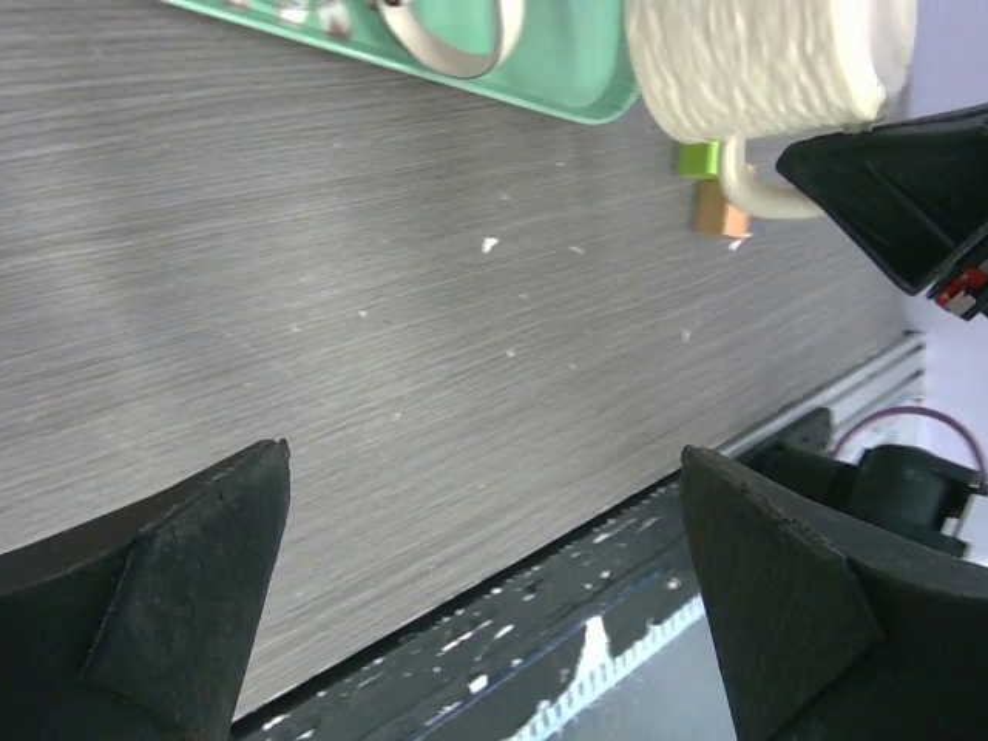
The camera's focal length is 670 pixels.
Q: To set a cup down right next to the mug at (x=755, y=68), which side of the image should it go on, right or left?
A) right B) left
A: A
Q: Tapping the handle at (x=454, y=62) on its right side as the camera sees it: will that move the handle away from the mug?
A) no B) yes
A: B
